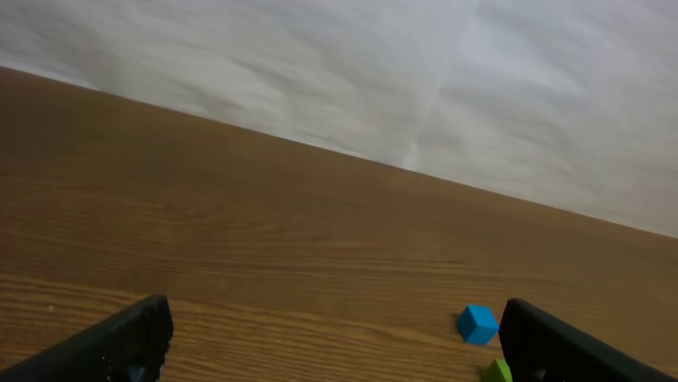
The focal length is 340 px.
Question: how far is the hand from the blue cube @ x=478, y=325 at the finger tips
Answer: 297 mm

